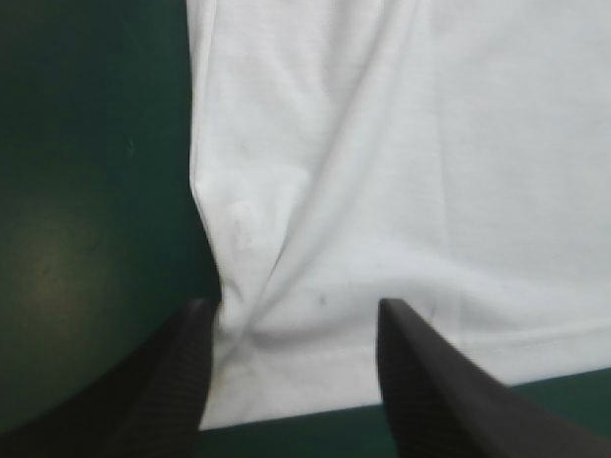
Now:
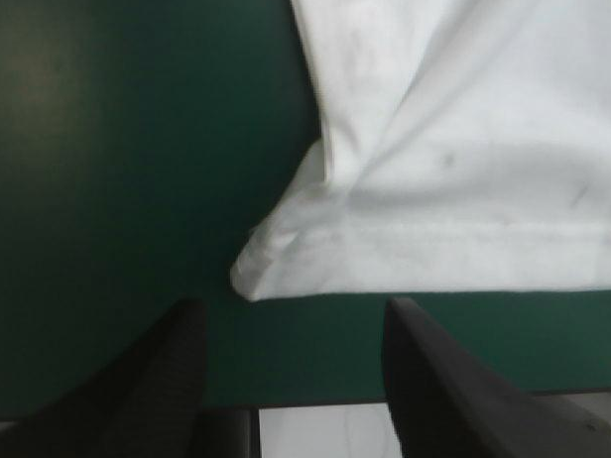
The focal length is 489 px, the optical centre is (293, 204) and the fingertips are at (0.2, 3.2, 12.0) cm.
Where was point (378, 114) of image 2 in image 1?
[254, 273]
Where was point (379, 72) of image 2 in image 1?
[253, 245]
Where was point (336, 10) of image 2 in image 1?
[224, 209]
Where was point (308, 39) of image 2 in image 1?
[208, 230]
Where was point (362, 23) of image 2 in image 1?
[241, 215]
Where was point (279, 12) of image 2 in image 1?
[188, 217]
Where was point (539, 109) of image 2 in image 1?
[379, 254]
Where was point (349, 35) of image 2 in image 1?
[233, 224]
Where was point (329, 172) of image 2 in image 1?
[222, 318]
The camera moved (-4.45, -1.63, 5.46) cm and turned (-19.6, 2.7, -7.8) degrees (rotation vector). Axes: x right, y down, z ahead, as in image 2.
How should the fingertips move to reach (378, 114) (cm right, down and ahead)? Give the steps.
In image 1: (254, 273)
Lens distortion: small
Without the rotation = (254, 273) rotated by (19.6, -2.7, 7.8) degrees = (232, 97)
Parallax in x = 232 - 378 = -146 px
Pixels from centre = 232 - 293 = -61 px
Depth = (focal length * move right - pixels from centre * move ahead) / parallax = (489 * (-4.45) - (-61) * 5.46) / (-146) = (-2176.05 - (-333.06)) / (-146) = -1842.99 / (-146) = 12.6 cm
Right of the camera = (x - centre x) * depth / focal length = (378 - 293) * 12.6 / 489 = 2.2 cm
Down from the camera = (y - centre y) * depth / focal length = (114 - 204) * 12.6 / 489 = -2.3 cm
Offset = (right, down, depth) - fingertips = (2.2, -2.3, 12.6) - (0.2, 3.2, 12.0) = (2.0, -5.5, 0.6) cm
Is that point where the fingertips would close? no
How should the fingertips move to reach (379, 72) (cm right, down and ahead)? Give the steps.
In image 1: (253, 245)
Lens distortion: small
Without the rotation = (253, 245) rotated by (19.6, -2.7, 7.8) degrees = (234, 67)
Parallax in x = 234 - 379 = -145 px
Pixels from centre = 234 - 293 = -59 px
Depth = (focal length * move right - pixels from centre * move ahead) / parallax = (489 * (-4.45) - (-59) * 5.46) / (-145) = (-2176.05 - (-322.14)) / (-145) = -1853.91 / (-145) = 12.8 cm
Right of the camera = (x - centre x) * depth / focal length = (379 - 293) * 12.8 / 489 = 2.3 cm
Down from the camera = (y - centre y) * depth / focal length = (72 - 204) * 12.8 / 489 = -3.5 cm
Offset = (right, down, depth) - fingertips = (2.3, -3.5, 12.8) - (0.2, 3.2, 12.0) = (2.1, -6.7, 0.8) cm
Is that point where the fingertips would close? no
